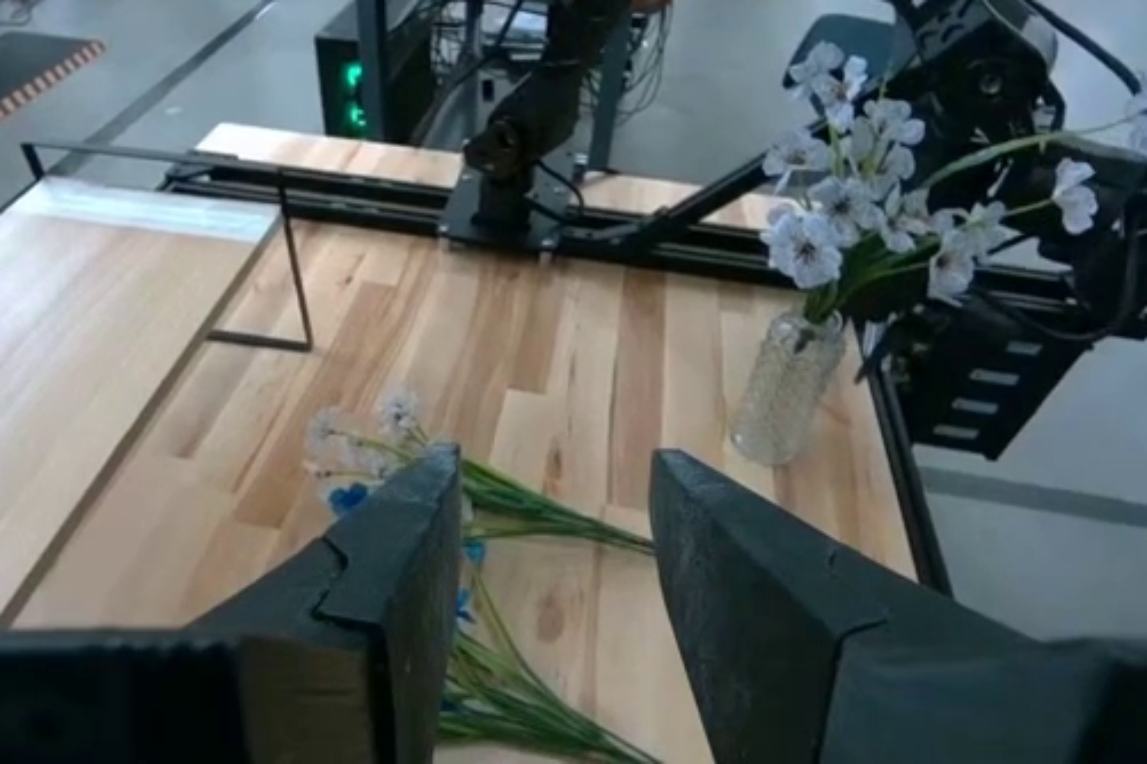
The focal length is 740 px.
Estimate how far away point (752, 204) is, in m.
0.854
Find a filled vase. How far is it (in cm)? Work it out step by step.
Pixel: (786, 387)
Edge pixels: (751, 370), (823, 400)
Size in pixels = √((823 − 751)² + (400 − 370)²) = 78 px
Actual size ≈ 5.7 cm
Depth = focal length × actual size ÷ size in pixels = 740 × 5.7 ÷ 78 = 54.1 cm
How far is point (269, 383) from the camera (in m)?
0.627
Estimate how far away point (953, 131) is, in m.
0.482
